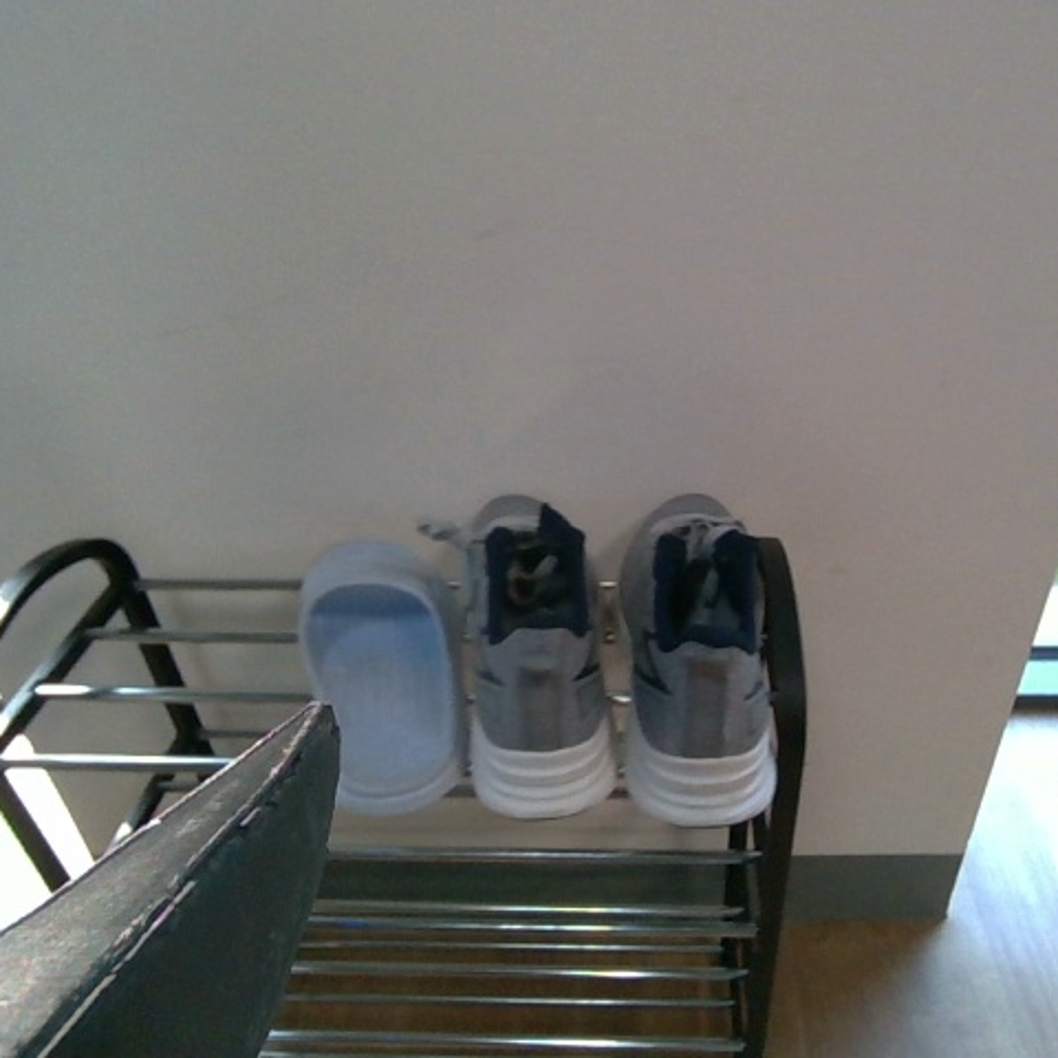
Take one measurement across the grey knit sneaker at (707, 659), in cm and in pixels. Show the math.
Actual size: about 7.5 cm
Opposite edges: (634, 662), (759, 658)
Size in pixels = sqrt((759 - 634)^2 + (662 - 658)^2) = 125 px
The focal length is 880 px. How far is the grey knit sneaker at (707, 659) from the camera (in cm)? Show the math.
Depth = focal length * actual size / size in pixels = 880 * 7.5 / 125 = 52.8 cm
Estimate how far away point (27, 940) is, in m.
0.06
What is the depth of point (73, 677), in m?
0.71
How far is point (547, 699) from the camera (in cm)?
50.8
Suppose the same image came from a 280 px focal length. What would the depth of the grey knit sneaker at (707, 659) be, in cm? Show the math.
Depth = focal length * actual size / size in pixels = 280 * 7.5 / 125 = 16.8 cm
